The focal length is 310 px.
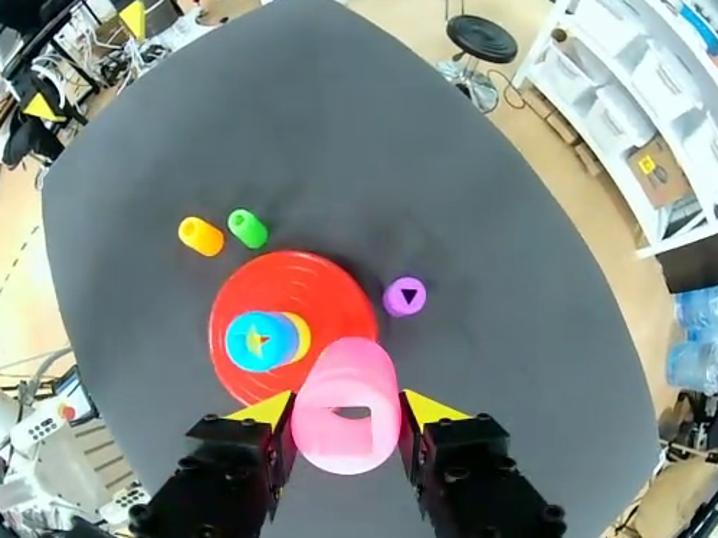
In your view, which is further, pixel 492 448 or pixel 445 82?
pixel 445 82

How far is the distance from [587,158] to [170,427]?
69.07 inches

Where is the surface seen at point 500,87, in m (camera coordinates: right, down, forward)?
(0.727, -0.958, 1.252)

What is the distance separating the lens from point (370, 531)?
0.830 ft

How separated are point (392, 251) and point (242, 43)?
444 millimetres

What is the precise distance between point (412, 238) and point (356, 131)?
0.150 metres

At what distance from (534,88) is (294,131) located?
1535 millimetres

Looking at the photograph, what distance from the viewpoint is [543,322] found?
0.998 ft

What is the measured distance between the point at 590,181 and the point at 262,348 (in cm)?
162.6

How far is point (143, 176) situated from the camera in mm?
336

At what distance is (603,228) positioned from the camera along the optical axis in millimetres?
1100

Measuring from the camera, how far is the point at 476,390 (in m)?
0.290

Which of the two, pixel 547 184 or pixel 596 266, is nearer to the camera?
pixel 596 266

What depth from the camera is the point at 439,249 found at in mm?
319

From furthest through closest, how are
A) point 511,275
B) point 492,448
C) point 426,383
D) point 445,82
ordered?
point 445,82, point 511,275, point 426,383, point 492,448

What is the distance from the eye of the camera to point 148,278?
0.308m

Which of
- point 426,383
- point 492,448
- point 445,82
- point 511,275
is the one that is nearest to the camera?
point 492,448

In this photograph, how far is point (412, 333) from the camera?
302mm

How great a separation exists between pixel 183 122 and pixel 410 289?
0.390 meters

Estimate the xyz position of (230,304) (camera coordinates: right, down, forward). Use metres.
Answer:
(-0.127, 0.034, 0.282)

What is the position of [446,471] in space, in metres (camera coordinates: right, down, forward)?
(0.022, 0.049, 0.061)

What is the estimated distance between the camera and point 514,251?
0.320m

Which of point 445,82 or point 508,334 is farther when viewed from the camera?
point 445,82
